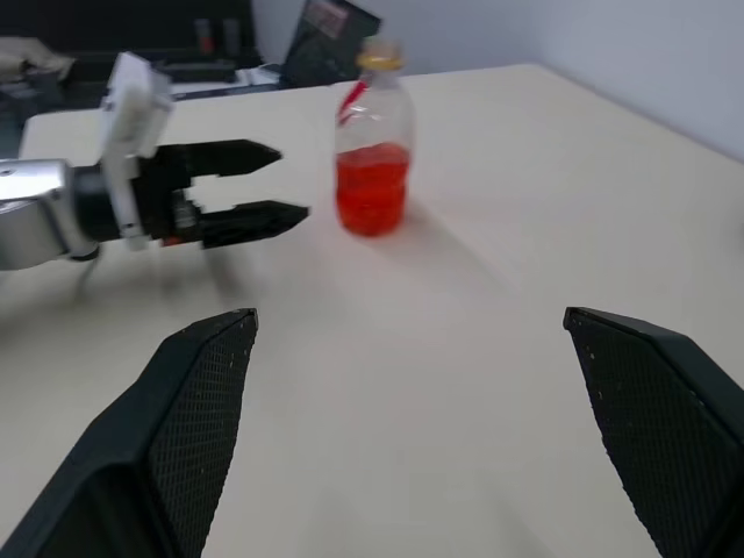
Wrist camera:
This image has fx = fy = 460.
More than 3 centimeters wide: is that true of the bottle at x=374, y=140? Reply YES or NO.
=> YES
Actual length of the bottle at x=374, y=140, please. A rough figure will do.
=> 16 centimeters
